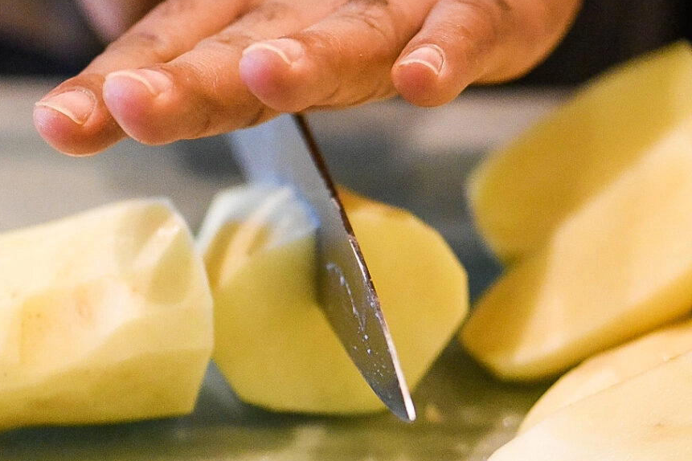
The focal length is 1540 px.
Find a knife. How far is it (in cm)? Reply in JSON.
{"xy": [336, 251], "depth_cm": 34.2}
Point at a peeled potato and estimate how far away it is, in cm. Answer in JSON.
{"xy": [51, 326], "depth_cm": 34.1}
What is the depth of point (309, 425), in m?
0.361
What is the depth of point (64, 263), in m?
0.352
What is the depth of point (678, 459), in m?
0.293
